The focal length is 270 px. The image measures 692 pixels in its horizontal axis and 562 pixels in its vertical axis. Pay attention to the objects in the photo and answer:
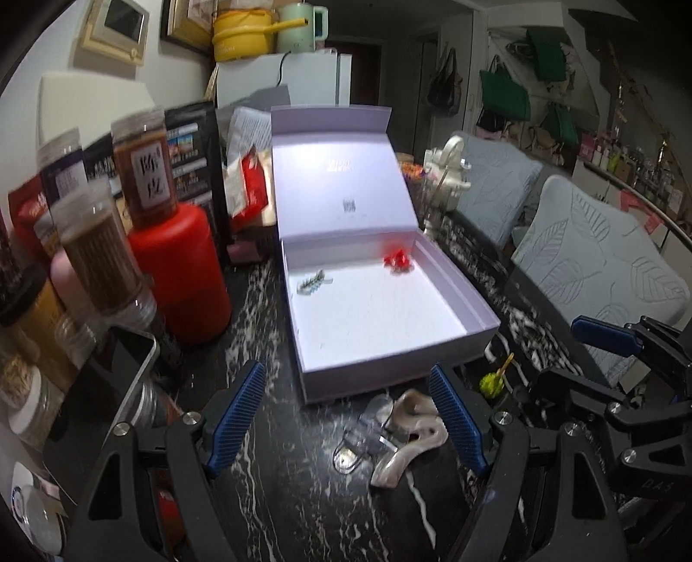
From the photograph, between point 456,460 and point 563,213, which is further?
point 563,213

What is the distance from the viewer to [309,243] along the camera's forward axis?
0.381 meters

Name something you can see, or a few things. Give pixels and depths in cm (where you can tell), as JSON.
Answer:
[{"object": "clear clip", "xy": [363, 437]}, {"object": "wavy pearl clip", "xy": [413, 437], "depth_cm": 20.2}, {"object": "open lilac box", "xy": [482, 329]}, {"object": "phone", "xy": [108, 385]}, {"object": "red hair clip", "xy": [398, 262], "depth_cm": 41.1}, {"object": "green hair clip", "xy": [314, 283], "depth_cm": 38.0}]

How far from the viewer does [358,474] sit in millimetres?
196

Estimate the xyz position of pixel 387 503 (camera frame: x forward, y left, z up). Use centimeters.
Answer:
(17.3, -3.7, -18.2)

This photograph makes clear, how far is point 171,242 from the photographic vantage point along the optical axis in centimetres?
20.9

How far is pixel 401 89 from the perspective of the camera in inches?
100.81

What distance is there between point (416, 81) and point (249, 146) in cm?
298.0

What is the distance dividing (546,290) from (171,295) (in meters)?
0.662

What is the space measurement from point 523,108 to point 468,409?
220.0 cm

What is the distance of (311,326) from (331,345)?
38mm

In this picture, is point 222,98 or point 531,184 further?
point 222,98

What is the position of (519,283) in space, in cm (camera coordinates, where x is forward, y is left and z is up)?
(41.6, -32.4, 1.7)

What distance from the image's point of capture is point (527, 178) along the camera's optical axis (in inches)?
23.01

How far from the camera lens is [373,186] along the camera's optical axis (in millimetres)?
415

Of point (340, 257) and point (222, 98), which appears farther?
point (222, 98)

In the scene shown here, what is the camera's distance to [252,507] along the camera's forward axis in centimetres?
16.3

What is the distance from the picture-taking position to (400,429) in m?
0.199
